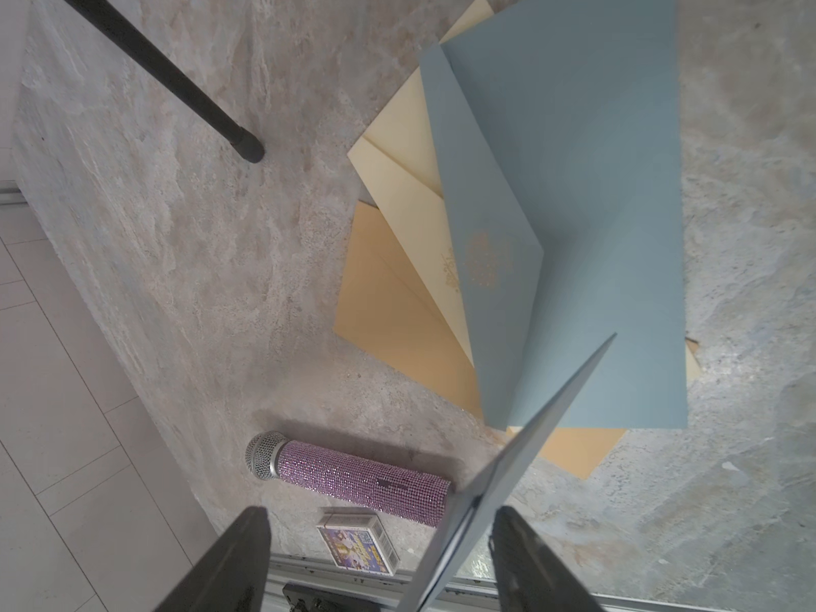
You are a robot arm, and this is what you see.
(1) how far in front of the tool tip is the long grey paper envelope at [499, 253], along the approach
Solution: 6.0 inches
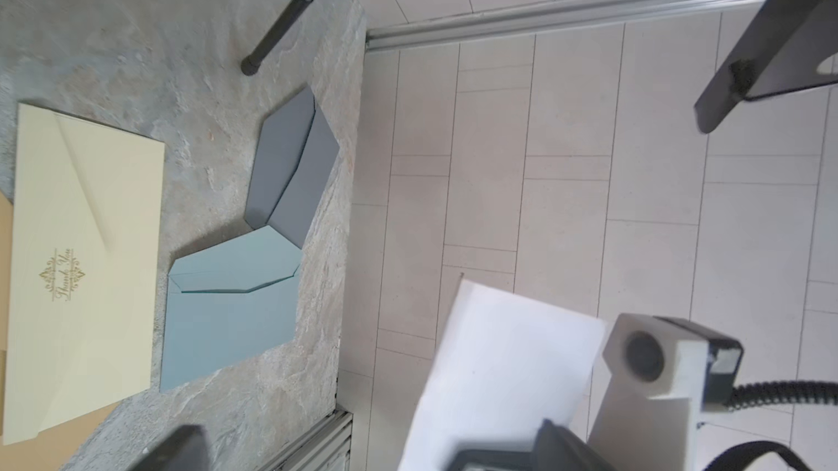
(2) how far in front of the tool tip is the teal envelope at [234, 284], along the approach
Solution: 12.0 inches
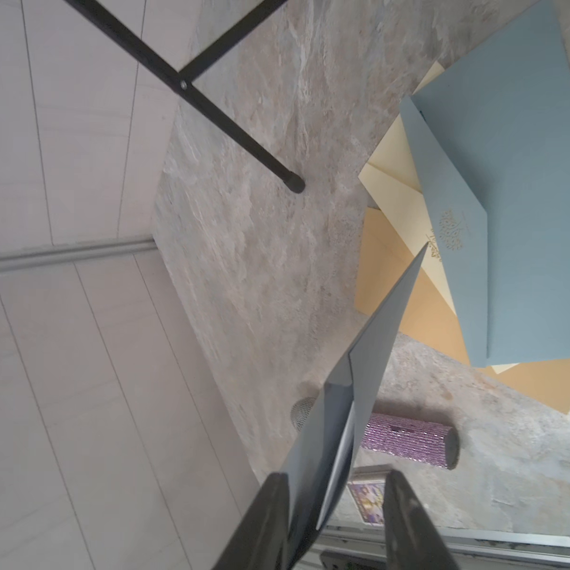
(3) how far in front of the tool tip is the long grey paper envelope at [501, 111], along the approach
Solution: 8.0 inches
